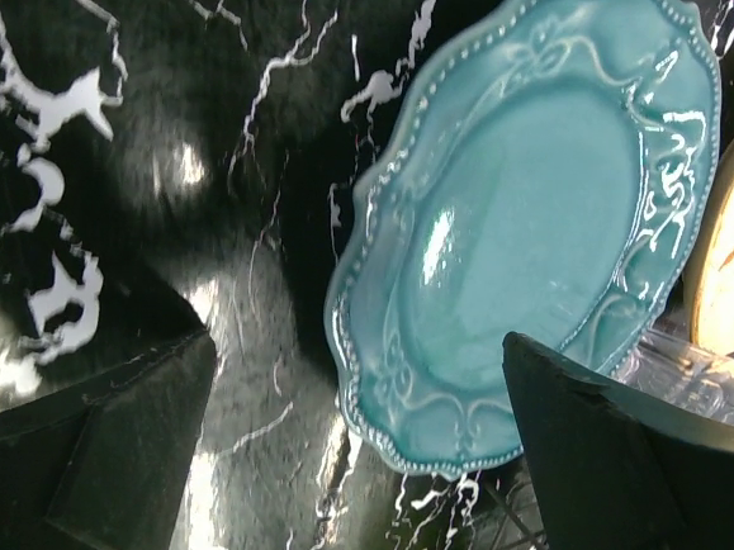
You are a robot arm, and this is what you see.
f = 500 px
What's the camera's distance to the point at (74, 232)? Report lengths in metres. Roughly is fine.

0.12

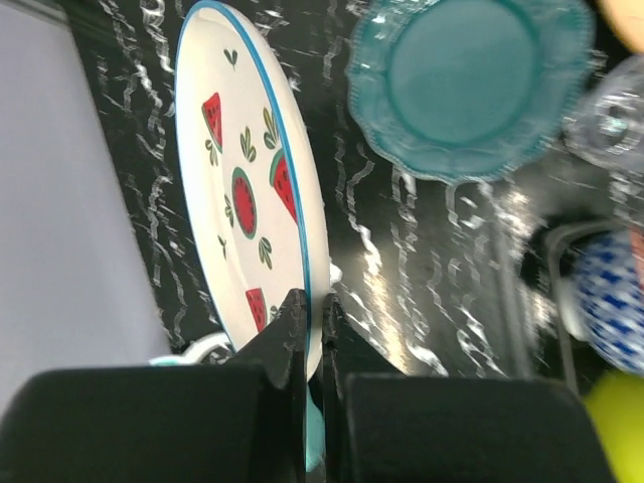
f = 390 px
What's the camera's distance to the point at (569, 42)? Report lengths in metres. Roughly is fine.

0.33

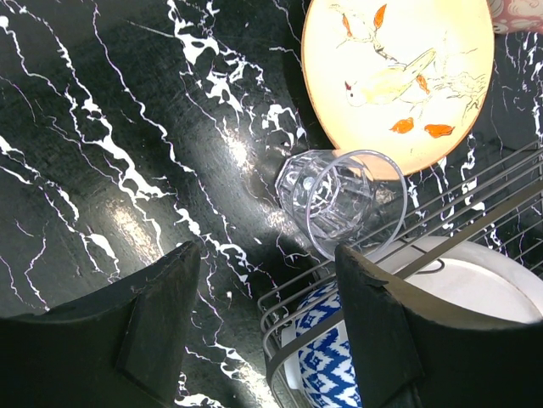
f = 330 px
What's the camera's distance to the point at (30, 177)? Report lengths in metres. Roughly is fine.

0.24

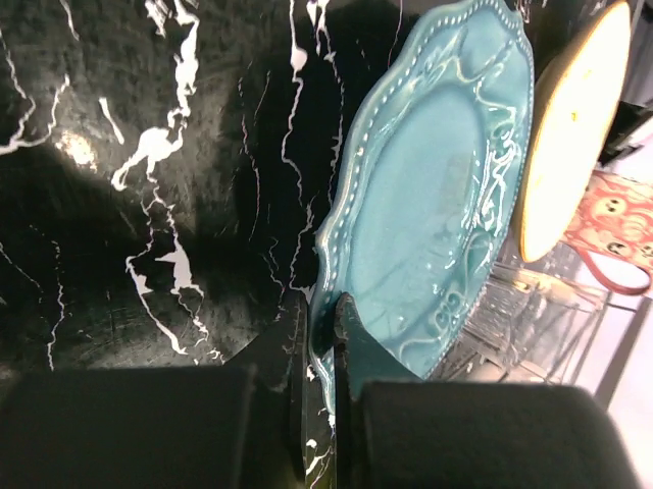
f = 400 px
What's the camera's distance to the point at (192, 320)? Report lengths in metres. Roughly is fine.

0.14

